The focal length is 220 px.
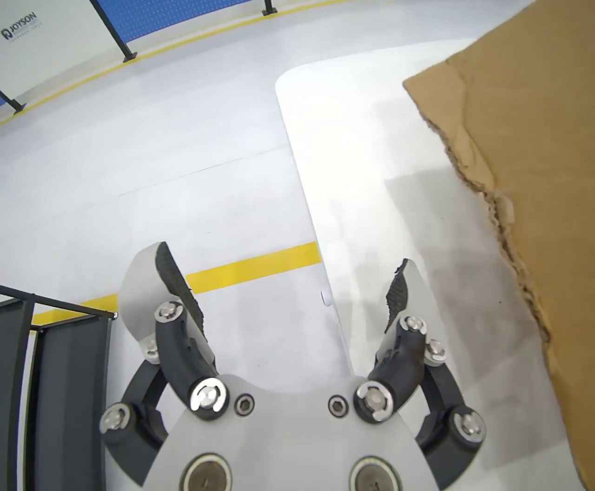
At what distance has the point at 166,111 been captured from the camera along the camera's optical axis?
4.830ft

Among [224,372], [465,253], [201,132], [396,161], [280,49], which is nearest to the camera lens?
[465,253]

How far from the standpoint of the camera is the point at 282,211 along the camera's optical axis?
40.09 inches

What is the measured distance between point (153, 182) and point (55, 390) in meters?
1.024

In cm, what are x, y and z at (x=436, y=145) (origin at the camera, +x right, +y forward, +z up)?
(15.1, 22.1, 10.8)

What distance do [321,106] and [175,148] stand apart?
1334 mm

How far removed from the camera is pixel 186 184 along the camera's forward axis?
45.96 inches

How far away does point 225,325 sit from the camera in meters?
0.846

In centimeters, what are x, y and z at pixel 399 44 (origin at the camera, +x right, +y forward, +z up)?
(77.6, 145.9, 145.2)

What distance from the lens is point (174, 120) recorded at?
1415mm

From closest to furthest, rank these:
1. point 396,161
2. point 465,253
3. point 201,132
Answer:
point 465,253 → point 396,161 → point 201,132

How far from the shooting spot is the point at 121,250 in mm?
1045

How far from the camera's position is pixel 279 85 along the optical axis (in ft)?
0.976

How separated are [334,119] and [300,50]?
187.8cm

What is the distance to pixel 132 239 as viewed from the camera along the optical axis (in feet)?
3.496

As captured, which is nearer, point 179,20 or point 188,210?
point 188,210

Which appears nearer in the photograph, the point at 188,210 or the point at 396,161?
the point at 396,161

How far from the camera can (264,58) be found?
158.9 centimetres

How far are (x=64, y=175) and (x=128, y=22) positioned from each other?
1.615 metres

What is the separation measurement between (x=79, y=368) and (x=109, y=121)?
64.72 inches

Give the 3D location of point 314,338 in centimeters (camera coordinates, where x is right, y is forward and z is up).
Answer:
(9.1, 78.9, -31.1)

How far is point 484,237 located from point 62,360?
1314mm

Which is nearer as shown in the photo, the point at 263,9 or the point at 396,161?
the point at 396,161
